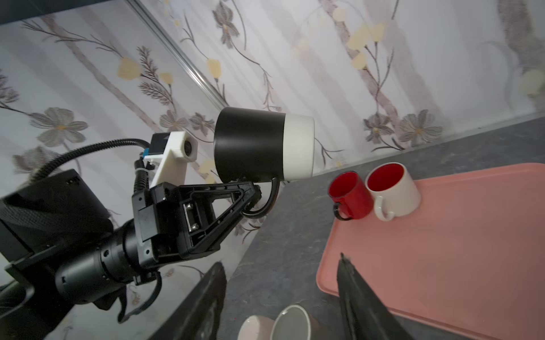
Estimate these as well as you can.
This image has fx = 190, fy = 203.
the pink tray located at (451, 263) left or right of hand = right
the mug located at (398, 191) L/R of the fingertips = right
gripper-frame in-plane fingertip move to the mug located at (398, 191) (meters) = right by 0.238 / down by 0.132
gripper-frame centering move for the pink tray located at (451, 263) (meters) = right by 0.273 / down by 0.182
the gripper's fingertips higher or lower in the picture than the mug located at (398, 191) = lower
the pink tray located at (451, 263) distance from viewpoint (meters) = 0.303
